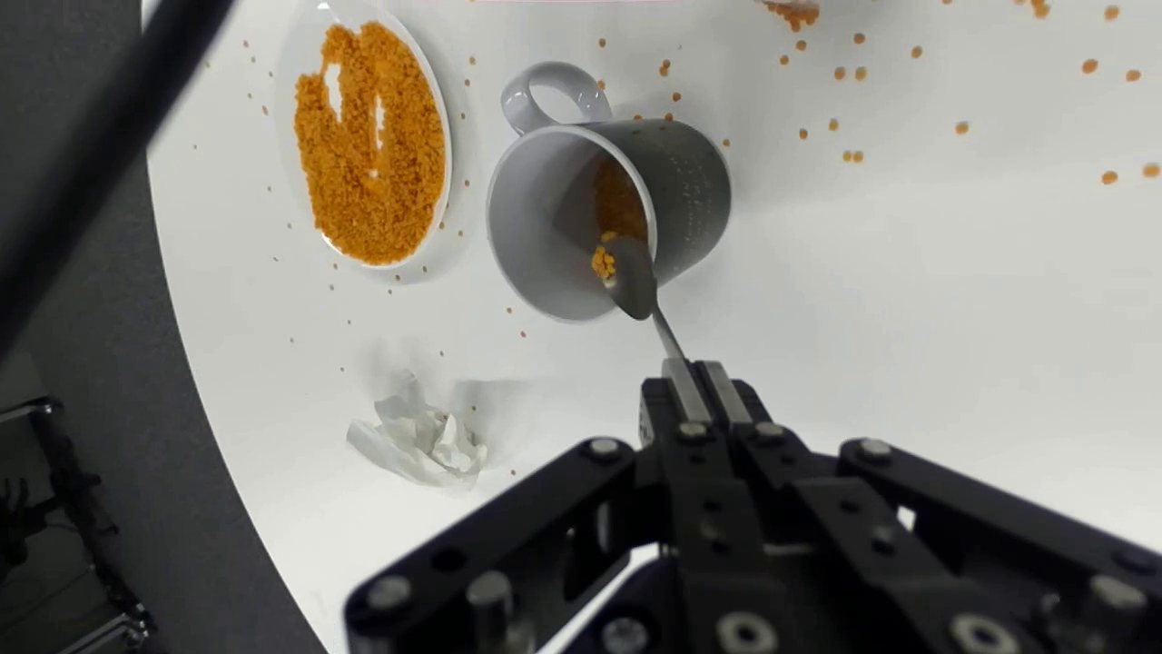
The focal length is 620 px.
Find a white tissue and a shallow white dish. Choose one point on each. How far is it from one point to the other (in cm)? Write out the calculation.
White tissue: at (421, 443), depth ≈ 50.7 cm
Shallow white dish: at (300, 64), depth ≈ 46.7 cm
Gap in the image plane ≈ 30.3 cm
Depth gap = 50.7 − 46.7 = 4.0 cm
Distance = √(gap in the image plane² + depth gap²) = √(30.3² + 4.0²) = 30.6 cm
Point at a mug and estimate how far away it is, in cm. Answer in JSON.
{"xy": [542, 207], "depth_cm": 32.3}
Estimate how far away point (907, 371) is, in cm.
30.8
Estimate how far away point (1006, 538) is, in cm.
9.7
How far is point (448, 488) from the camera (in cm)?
53.9
